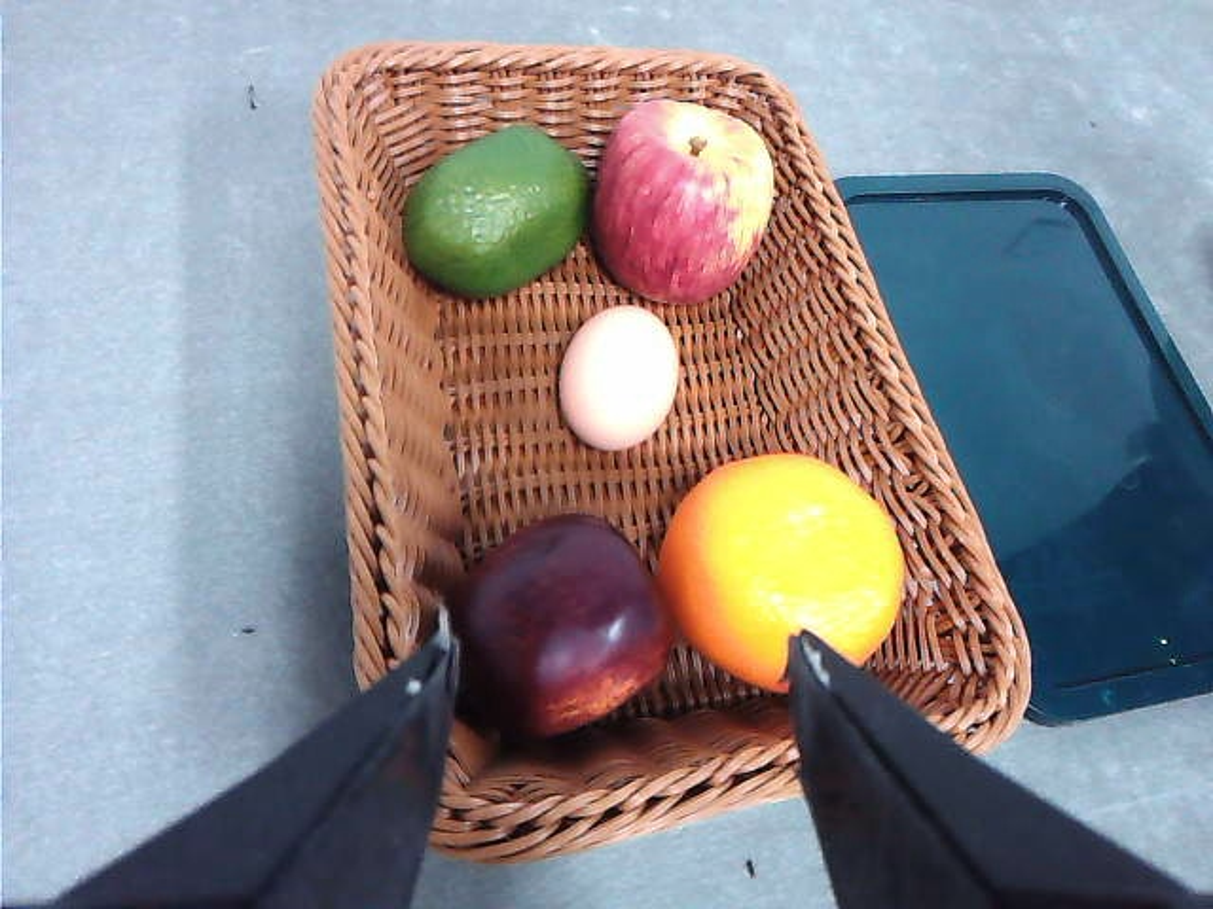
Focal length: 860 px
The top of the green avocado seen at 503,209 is 68 millimeters above the table.
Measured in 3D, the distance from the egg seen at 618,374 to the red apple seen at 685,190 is 72 millimeters.
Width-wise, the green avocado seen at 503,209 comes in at 52 millimeters.
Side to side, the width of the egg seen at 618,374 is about 43 millimeters.
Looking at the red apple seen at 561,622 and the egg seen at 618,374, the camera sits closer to the red apple.
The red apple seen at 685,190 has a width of 66 millimeters.
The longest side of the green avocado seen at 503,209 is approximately 77 millimeters.
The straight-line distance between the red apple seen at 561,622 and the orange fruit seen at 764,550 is 66 millimeters.
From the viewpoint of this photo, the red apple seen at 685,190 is 315 millimeters away.
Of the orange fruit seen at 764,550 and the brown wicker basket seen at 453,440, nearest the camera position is the orange fruit.
